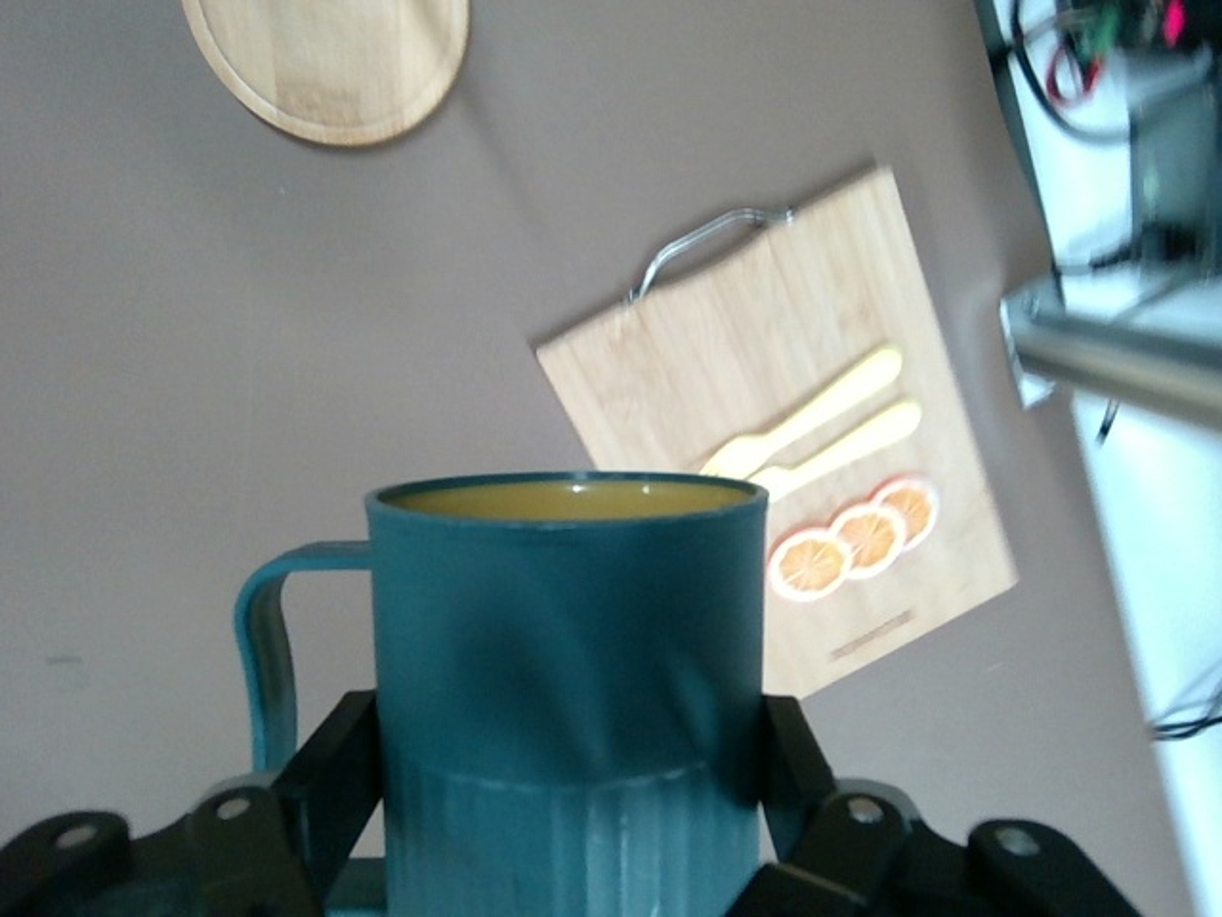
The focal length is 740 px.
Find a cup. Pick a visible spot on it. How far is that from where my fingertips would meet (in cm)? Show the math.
Where the fingertips would meet: pixel (570, 746), depth ≈ 16.4 cm
Cup: pixel (569, 619), depth ≈ 10.9 cm
Forward = object depth - fingertip depth = 10.9 - 16.4 = -5.5 cm
Right of the fingertips ≈ 0.3 cm
Down from the fingertips ≈ -4.0 cm
Total distance = √(forward² + right² + down²) = √((-5.5)² + 0.3² + (-4.0)²) = 6.8 cm
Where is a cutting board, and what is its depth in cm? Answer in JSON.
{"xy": [697, 363], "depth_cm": 45.9}
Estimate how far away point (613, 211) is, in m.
0.43
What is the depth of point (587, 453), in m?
0.48
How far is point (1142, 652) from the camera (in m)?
0.64
